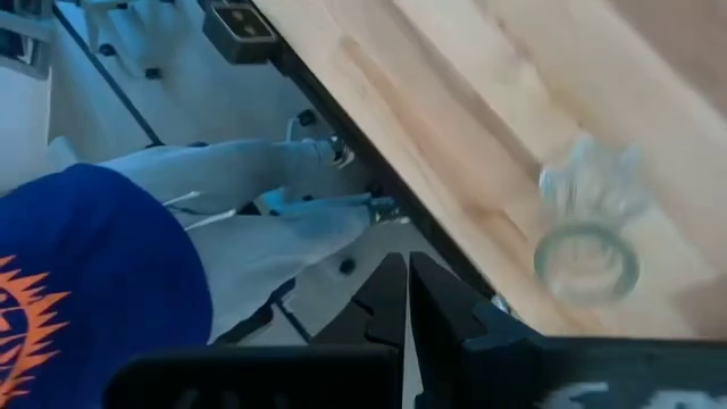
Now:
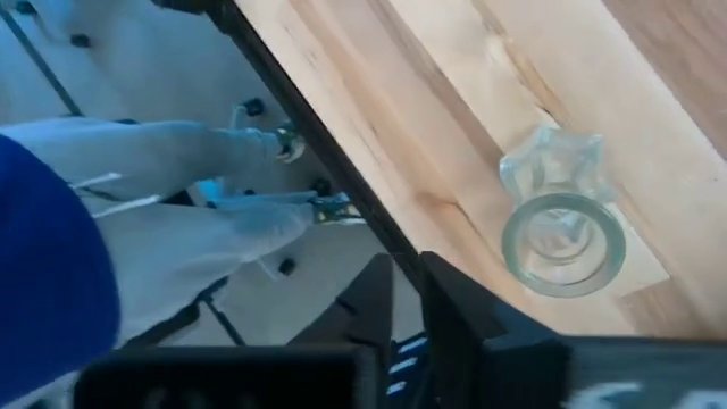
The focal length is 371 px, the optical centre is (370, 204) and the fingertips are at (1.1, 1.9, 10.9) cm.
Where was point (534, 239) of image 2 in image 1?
[565, 255]
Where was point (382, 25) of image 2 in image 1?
[424, 62]
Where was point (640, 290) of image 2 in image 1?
[687, 287]
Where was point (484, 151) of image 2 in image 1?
[525, 166]
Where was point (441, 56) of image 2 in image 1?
[480, 85]
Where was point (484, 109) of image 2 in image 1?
[522, 128]
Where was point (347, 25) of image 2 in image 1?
[392, 64]
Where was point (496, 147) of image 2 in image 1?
[537, 161]
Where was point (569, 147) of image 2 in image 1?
[603, 163]
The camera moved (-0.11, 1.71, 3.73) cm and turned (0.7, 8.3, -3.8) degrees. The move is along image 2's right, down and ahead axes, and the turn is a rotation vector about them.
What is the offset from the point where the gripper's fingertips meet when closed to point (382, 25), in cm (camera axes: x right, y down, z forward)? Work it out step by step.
In image 1: (424, 62)
Lens distortion: small
Without the rotation = (424, 62) rotated by (-0.7, -8.3, 3.8) degrees = (379, 71)
Parallax in y = 71 − 25 = 46 px
Pixels from centre = 71 − 204 = -133 px
Depth = (focal length × move down − pixels from centre × move ahead) ÷ parallax = (371 × 1.71 − (-133) × 3.73) ÷ 46 = (634.41 − (-496.09)) ÷ 46 = 1130.5 ÷ 46 = 24.6 cm
Right of the camera = (x − centre x) × depth ÷ focal length = (382 − 370) × 24.6 ÷ 371 = 0.8 cm
Down from the camera = (y − centre y) × depth ÷ focal length = (25 − 204) × 24.6 ÷ 371 = -11.9 cm
Offset = (right, down, depth) − fingertips = (0.8, -11.9, 24.6) − (1.1, 1.9, 10.9) = (-0.3, -13.8, 13.7) cm
Would the fingertips close on that exact spot? no
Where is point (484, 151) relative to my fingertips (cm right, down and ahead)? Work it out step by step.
In image 1: (525, 166)
Lens distortion: small
Without the rotation = (525, 166) rotated by (-0.7, -8.3, 3.8) degrees = (467, 180)
Parallax in y = 180 − 151 = 29 px
Pixels from centre = 180 − 204 = -24 px
Depth = (focal length × move down − pixels from centre × move ahead) ÷ parallax = (371 × 1.71 − (-24) × 3.73) ÷ 29 = (634.41 − (-89.52)) ÷ 29 = 723.93 ÷ 29 = 25.0 cm
Right of the camera = (x − centre x) × depth ÷ focal length = (484 − 370) × 25.0 ÷ 371 = 7.7 cm
Down from the camera = (y − centre y) × depth ÷ focal length = (151 − 204) × 25.0 ÷ 371 = -3.6 cm
Offset = (right, down, depth) − fingertips = (7.7, -3.6, 25.0) − (1.1, 1.9, 10.9) = (6.6, -5.5, 14.1) cm
Would the fingertips close on that exact spot? no
